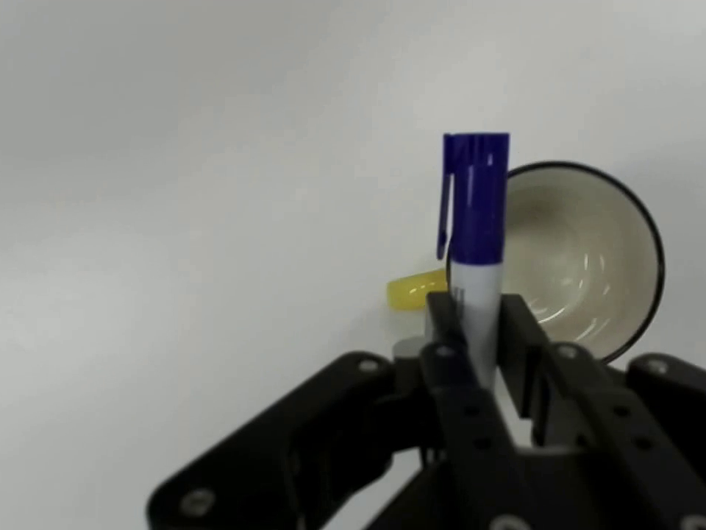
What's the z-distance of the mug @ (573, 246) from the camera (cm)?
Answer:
approx. 30.2 cm
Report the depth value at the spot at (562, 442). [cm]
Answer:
approx. 10.7 cm
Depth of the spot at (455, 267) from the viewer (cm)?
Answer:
approx. 15.9 cm
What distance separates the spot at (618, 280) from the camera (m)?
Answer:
approx. 0.262 m
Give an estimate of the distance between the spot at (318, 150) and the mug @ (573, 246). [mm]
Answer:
approx. 162 mm
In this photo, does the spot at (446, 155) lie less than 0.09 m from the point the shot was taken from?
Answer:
no
